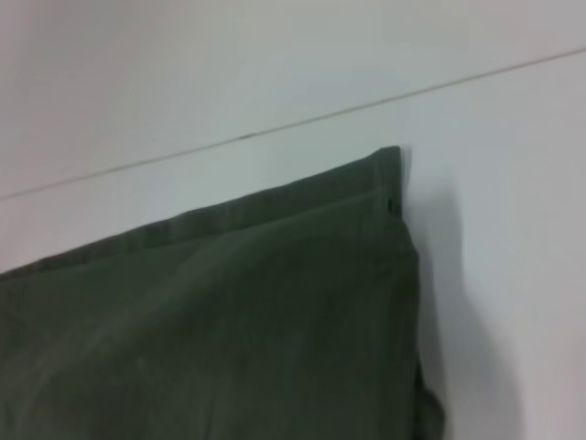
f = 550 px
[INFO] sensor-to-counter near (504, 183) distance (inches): 12.8
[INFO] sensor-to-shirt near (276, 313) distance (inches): 13.6
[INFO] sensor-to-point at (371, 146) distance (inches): 15.4
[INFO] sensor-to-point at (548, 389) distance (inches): 10.3
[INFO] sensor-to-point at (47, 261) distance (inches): 19.6
